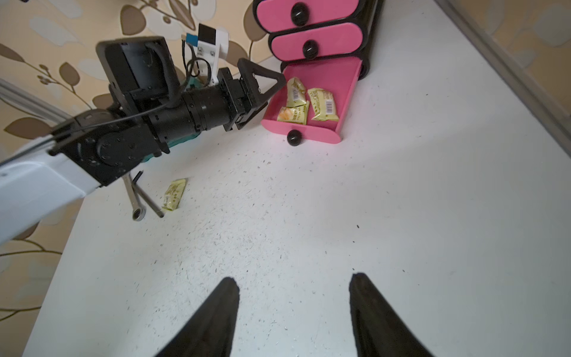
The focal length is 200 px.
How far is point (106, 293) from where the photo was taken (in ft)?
1.489

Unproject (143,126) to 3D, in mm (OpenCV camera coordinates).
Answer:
(-181, -57, 249)

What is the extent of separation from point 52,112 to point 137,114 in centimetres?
75.6

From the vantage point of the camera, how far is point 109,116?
23.1 cm

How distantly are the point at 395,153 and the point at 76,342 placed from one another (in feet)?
2.442

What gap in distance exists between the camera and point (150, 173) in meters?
0.574

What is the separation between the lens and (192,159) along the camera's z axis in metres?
0.528

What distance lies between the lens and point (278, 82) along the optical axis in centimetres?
36.2

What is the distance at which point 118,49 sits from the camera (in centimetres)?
20.9

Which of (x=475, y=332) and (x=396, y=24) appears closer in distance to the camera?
(x=475, y=332)

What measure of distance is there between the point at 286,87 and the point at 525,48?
40.6cm

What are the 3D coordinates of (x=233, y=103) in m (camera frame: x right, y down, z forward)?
(-0.082, -0.098, 0.293)

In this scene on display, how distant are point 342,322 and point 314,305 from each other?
0.042 meters

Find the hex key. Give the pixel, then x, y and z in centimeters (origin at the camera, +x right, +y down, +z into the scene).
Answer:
(149, 202), at (-36.2, 6.7, 51.9)

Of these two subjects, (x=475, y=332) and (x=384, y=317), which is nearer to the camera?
(x=384, y=317)

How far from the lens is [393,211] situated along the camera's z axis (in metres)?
0.300

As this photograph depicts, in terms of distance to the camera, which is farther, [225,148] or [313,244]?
[225,148]

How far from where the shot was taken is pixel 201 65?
12.73 inches
